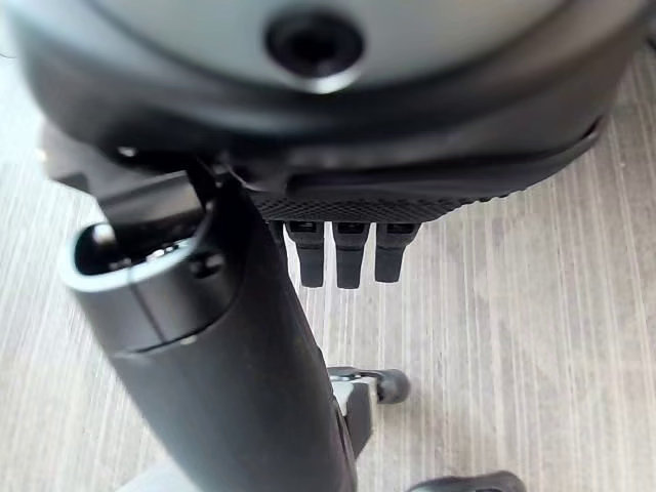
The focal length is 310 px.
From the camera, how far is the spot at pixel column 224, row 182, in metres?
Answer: It's roughly 0.060 m from the lens.
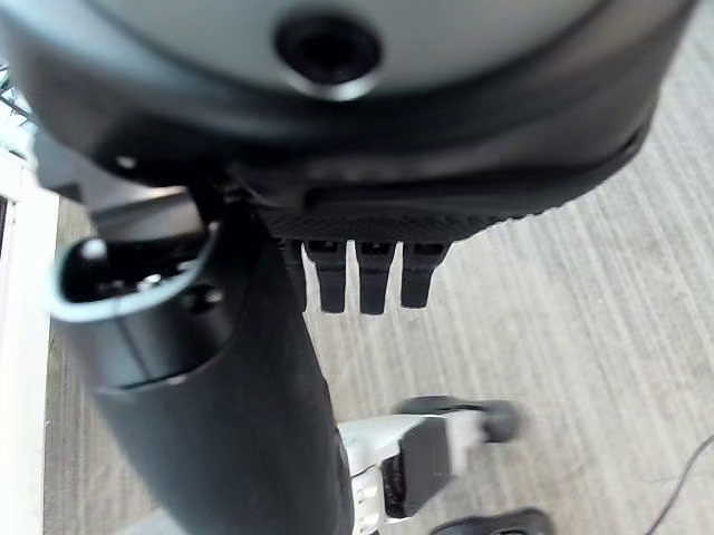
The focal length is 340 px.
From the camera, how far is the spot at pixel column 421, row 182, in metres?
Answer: It's roughly 0.066 m from the lens.
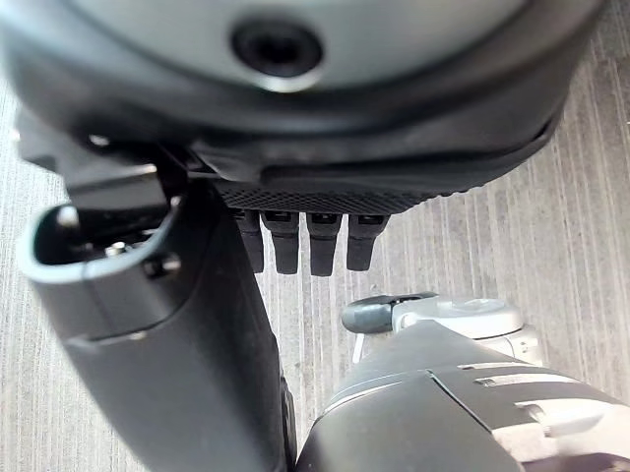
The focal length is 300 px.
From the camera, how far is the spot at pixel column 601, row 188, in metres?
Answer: It's roughly 0.488 m from the lens.
